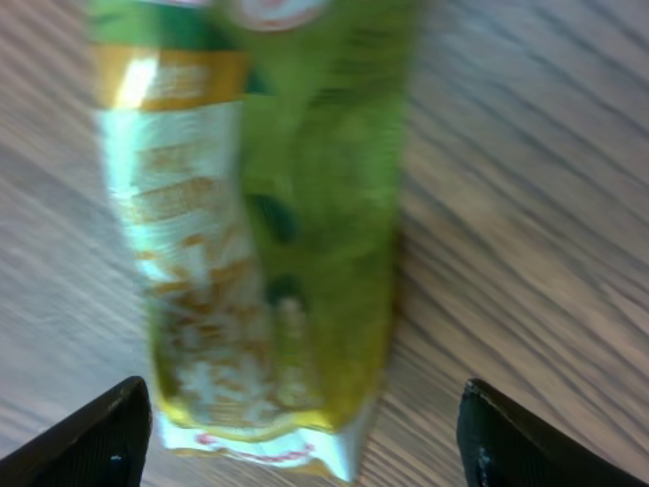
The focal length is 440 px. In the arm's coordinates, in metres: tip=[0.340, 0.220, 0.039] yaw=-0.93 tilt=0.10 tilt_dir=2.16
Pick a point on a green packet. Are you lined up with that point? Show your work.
Green packet: at (253, 85)
Spot straight below the gripper: (310, 340)
Gap right in the picture ~ -0.015 m
Gap up in the picture ~ 0.061 m
Picture right, in the arm's axes = (cos(yaw), sin(yaw)) = (cos(-0.93), sin(-0.93)) = (0.598, -0.802)
Picture up, in the arm's axes = (-sin(yaw), cos(yaw)) = (0.802, 0.598)
Move = gap right * picture right + gap up * picture up = -0.015 * (0.598, -0.802) + 0.061 * (0.802, 0.598) = (0.040, 0.049) m
Goal = tip + move = (0.340, 0.220) + (0.040, 0.049) = (0.380, 0.269) m
Distance to move = sqrt(0.040**2 + 0.049**2) = 0.063 m
Lined up (within 0.02 m)? 0.063 >= 0.02, so no
